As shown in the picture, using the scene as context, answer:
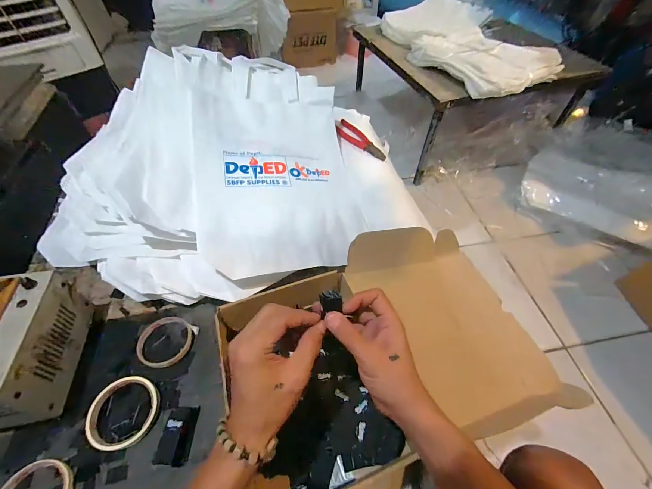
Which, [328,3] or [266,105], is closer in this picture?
[266,105]

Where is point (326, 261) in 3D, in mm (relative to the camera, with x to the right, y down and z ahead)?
(1, 31, 521)

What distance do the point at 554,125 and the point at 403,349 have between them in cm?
151.1

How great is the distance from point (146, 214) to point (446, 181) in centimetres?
115.1

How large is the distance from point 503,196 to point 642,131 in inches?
21.06

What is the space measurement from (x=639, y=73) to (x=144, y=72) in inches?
72.22

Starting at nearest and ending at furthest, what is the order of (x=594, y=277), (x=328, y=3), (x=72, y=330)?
(x=72, y=330)
(x=594, y=277)
(x=328, y=3)

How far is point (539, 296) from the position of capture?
915mm

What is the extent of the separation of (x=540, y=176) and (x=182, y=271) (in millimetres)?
1522

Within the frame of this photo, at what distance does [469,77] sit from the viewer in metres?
0.963

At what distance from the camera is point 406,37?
125.7cm

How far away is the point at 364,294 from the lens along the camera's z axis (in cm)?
32.7

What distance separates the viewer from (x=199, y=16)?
1.247m

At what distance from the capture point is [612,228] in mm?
1070

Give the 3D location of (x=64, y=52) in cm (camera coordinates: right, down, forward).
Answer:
(-97.1, -71.3, 107.2)

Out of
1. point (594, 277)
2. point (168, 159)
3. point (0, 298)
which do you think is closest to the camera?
point (0, 298)

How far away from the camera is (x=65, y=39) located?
3.498 feet

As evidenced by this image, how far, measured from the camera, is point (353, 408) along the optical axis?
0.408m

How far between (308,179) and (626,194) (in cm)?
135.8

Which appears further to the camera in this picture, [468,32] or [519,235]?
[468,32]

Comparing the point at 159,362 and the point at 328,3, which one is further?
the point at 328,3

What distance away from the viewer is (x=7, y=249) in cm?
62.4

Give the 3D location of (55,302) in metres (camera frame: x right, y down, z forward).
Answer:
(-0.393, 0.084, 0.419)
